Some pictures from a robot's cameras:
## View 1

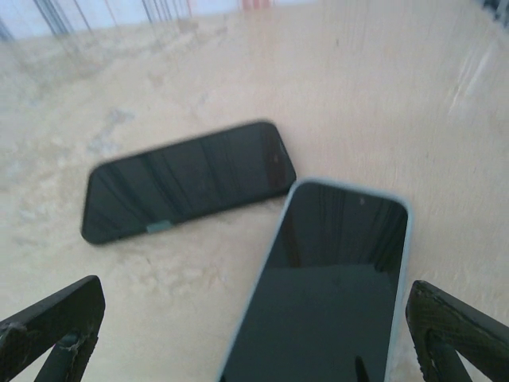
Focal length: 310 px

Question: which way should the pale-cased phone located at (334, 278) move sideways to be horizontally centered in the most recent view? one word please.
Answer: left

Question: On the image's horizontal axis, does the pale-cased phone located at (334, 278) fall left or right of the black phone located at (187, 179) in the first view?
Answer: right

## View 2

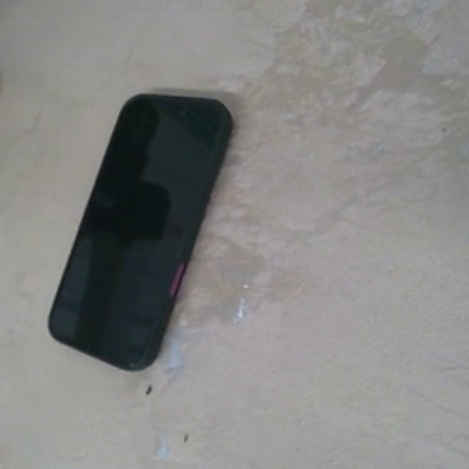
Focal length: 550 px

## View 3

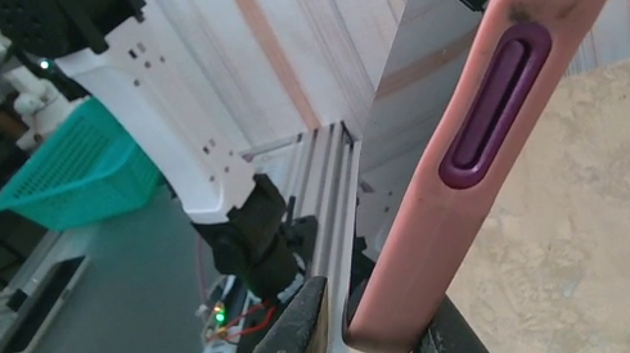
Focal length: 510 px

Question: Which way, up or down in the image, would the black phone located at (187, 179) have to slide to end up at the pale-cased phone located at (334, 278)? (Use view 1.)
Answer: down

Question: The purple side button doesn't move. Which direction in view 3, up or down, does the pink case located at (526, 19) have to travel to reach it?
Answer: down

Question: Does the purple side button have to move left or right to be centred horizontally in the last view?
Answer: left

